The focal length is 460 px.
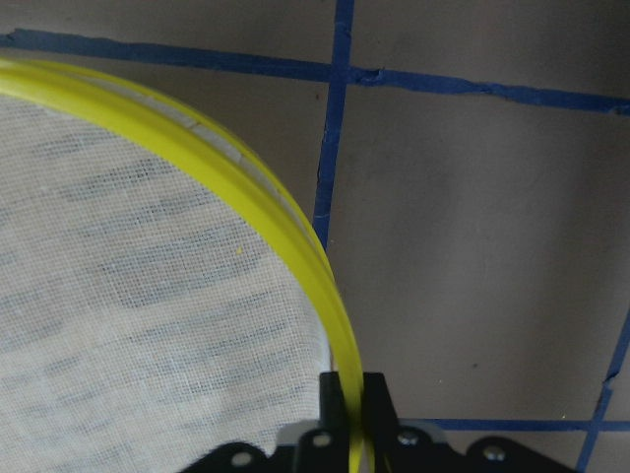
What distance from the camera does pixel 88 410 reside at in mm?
170

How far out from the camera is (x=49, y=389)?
166 millimetres

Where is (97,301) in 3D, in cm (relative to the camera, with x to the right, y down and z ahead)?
(-7.5, 2.2, 15.7)

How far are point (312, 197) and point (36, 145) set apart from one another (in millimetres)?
165

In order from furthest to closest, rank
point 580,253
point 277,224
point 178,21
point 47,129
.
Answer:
point 580,253, point 178,21, point 47,129, point 277,224

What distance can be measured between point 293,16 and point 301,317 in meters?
0.174

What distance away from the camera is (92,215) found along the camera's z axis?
147 mm

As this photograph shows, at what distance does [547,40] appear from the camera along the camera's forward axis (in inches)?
10.49

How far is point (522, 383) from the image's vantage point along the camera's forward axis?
0.339 metres

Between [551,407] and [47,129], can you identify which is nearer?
[47,129]

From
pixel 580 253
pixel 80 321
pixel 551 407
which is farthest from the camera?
pixel 551 407

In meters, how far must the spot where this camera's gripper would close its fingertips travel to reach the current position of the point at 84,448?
0.104

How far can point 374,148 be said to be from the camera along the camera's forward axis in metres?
0.275

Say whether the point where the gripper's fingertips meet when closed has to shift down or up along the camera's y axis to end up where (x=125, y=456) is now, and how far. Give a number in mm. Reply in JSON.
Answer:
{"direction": "down", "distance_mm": 28}

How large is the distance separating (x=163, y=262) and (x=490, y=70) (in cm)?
21.9

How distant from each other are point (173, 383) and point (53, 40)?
194 mm

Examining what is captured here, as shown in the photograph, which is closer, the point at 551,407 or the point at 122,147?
the point at 122,147

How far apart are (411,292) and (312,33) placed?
0.172 meters

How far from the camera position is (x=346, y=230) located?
11.39 inches

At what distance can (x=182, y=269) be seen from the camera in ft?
0.506

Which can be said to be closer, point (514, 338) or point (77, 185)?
point (77, 185)

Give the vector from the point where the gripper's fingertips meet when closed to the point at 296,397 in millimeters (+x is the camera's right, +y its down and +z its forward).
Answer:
(-19, 1, 5)

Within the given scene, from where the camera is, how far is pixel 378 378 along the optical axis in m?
0.151

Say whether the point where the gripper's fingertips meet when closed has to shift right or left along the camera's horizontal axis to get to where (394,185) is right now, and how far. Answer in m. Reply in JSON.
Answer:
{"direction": "right", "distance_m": 0.036}

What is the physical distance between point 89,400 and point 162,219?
77mm

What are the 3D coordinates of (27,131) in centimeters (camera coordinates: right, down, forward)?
(-8.6, -3.1, 13.5)

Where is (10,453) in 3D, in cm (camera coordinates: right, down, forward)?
(-11.6, 8.2, 17.1)
